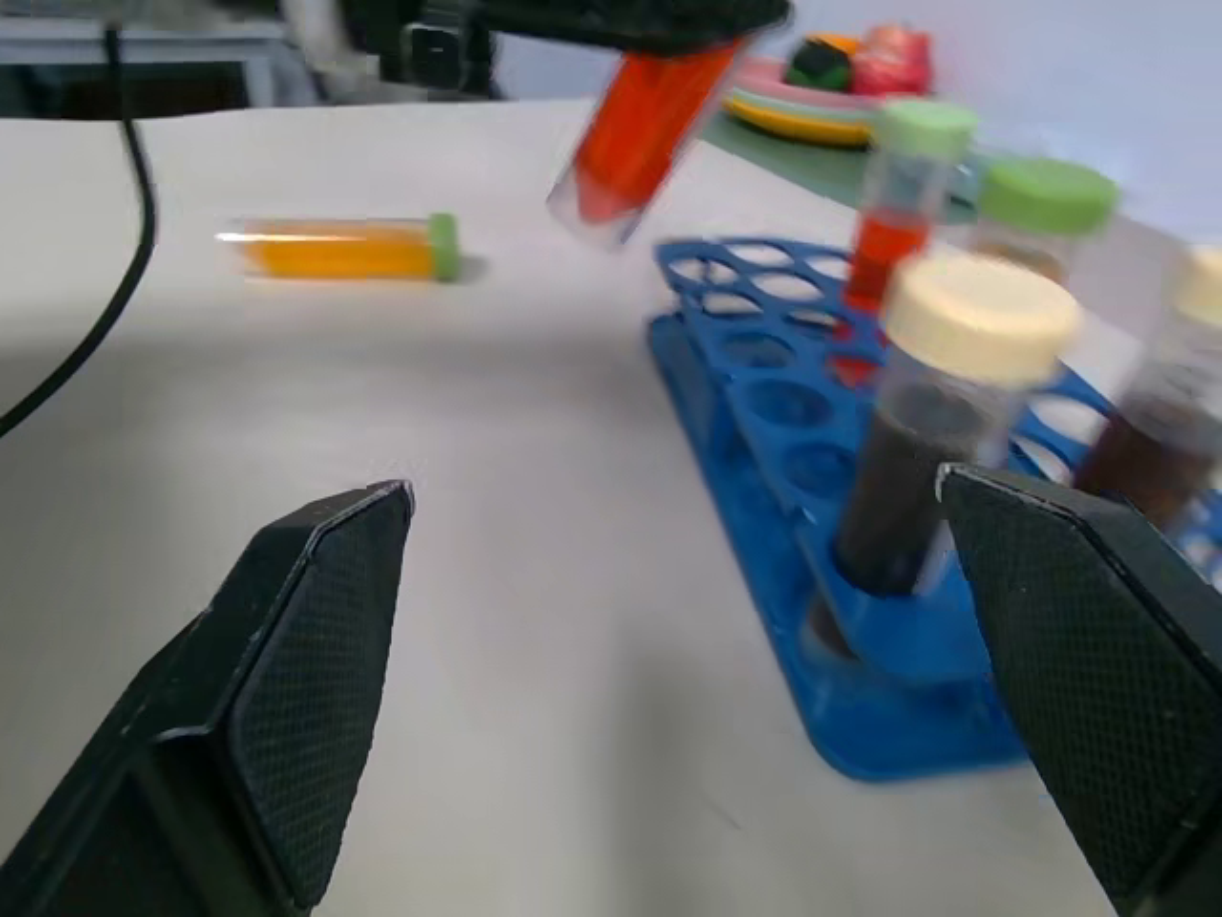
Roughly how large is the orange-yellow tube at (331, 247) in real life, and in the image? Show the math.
Actual size ≈ 11.2 cm
Edge pixels: (237, 247), (459, 247)
Size in pixels = 459 − 237 = 222 px
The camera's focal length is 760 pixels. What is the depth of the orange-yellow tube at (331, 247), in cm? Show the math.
Depth = focal length × actual size ÷ size in pixels = 760 × 11.2 ÷ 222 = 38.3 cm
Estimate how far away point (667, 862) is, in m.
0.159
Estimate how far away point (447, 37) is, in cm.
17.6
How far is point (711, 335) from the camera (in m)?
0.270
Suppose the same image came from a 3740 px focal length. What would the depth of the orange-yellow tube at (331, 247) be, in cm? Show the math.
Depth = focal length × actual size ÷ size in pixels = 3740 × 11.2 ÷ 222 = 188.7 cm
